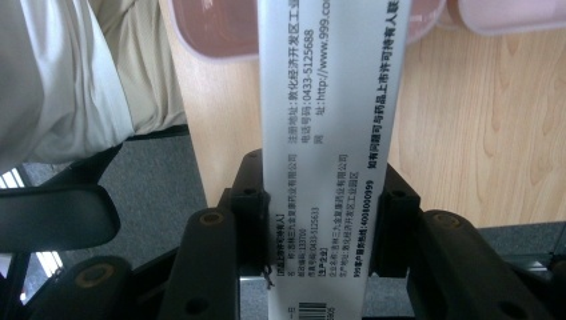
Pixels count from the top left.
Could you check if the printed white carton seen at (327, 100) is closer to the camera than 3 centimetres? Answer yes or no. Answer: No.
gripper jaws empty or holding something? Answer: holding something
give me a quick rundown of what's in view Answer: A black two-finger gripper has a white printed box with Chinese text between its jaws, in front of a light wood table. Pink containers sit along the top of the view. On the left there's part of a person in light clothing and a black chair armrest, with grey carpet below.
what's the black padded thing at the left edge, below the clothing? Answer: a chair armrest
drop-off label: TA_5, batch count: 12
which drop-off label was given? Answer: The drop-off label is TA_5.
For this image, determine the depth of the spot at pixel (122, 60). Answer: 32.3 centimetres.
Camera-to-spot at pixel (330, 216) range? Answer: 7.5 centimetres.
